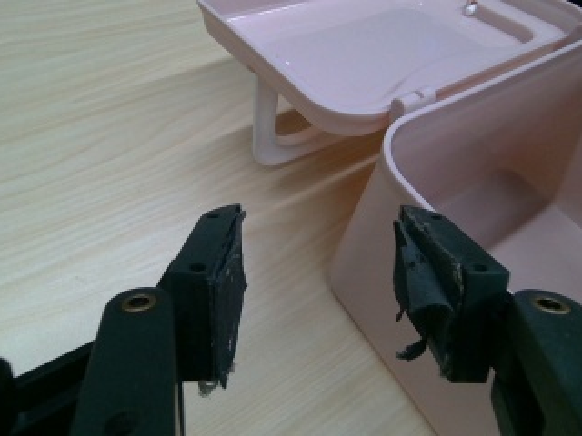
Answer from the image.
Q: Find the distance between pixel (426,173) and the camera.
A: 0.241m.
Q: Tell me if pixel (446,358) is nearer to the camera than 0.04m. (yes/no)
A: No.
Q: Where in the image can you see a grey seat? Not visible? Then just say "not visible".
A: not visible
